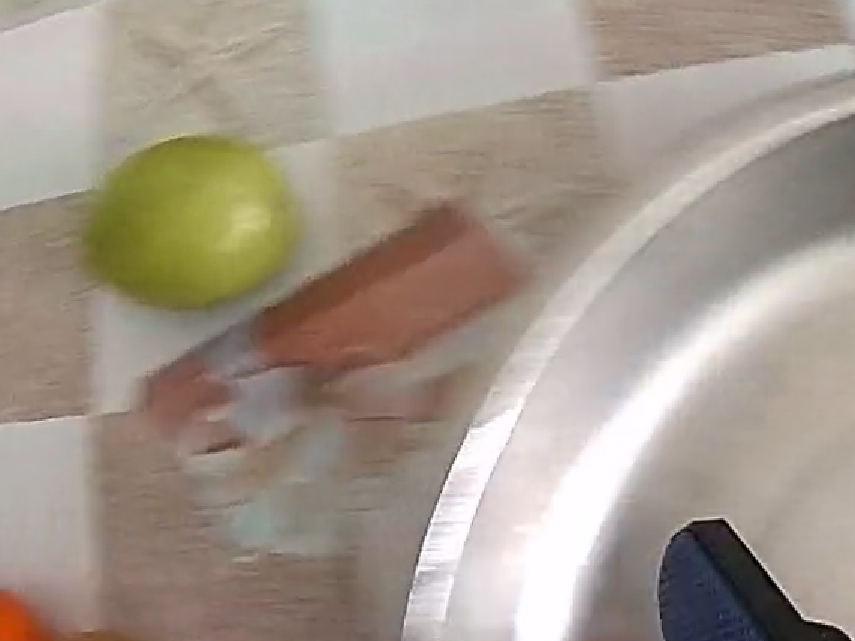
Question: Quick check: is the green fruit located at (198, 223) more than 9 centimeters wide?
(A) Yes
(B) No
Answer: B

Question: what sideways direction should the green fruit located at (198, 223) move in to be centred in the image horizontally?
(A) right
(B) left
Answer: A

